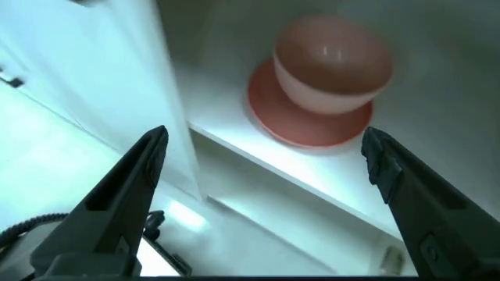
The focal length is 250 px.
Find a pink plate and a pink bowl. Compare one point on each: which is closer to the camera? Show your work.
Pink plate: pixel (309, 129), depth ≈ 28.6 cm
Pink bowl: pixel (332, 58), depth ≈ 31.8 cm
Depths: 28.6 < 31.8
Closer to the camera: pink plate
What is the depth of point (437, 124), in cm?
30.7
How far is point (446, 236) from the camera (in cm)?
7.0
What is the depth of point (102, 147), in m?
0.72
